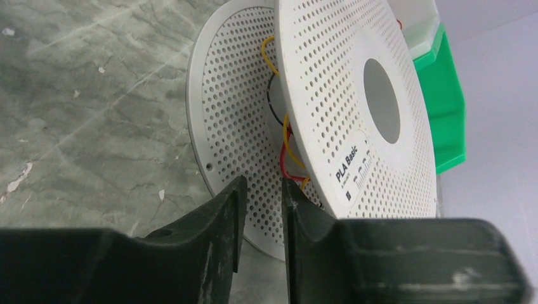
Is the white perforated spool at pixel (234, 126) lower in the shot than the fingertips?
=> no
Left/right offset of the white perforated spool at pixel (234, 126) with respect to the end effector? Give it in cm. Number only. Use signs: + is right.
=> -1.8
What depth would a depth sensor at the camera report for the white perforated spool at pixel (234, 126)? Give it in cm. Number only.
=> 16.3
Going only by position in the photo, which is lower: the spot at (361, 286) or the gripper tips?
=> the spot at (361, 286)
